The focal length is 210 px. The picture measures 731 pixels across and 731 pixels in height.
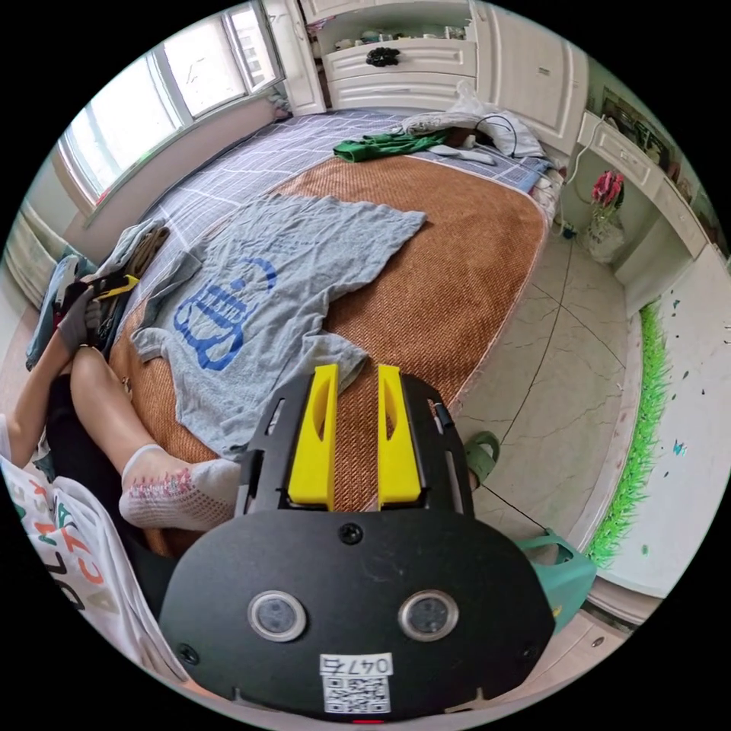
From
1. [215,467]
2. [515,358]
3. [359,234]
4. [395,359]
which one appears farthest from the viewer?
[515,358]

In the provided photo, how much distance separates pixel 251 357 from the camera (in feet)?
0.991

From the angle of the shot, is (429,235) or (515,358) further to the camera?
(515,358)

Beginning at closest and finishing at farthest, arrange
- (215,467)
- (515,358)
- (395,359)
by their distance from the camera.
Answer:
(215,467)
(395,359)
(515,358)

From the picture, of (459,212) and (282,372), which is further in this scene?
(459,212)

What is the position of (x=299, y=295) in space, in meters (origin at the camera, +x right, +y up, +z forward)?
(-0.114, 0.125, 0.336)

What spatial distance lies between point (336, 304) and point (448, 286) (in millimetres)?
186

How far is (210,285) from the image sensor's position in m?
0.388

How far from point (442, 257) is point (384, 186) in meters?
0.345

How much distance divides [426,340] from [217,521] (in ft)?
1.199

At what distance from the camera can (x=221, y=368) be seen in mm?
302

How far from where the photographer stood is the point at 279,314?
0.326 meters

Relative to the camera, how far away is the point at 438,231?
378mm

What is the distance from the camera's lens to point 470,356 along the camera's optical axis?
0.917 ft

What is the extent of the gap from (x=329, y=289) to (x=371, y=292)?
0.067 m

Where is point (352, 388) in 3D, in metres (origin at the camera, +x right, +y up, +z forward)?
(-0.019, -0.025, 0.271)

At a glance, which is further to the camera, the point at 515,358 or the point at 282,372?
the point at 515,358

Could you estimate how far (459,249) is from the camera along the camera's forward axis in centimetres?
35.3

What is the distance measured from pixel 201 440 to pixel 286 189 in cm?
77.4

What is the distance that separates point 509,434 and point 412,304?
852 mm

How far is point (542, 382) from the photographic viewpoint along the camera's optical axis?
0.859m

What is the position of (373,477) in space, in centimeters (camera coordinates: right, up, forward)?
(0.7, -12.6, 22.9)

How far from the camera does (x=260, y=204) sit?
50.2 centimetres
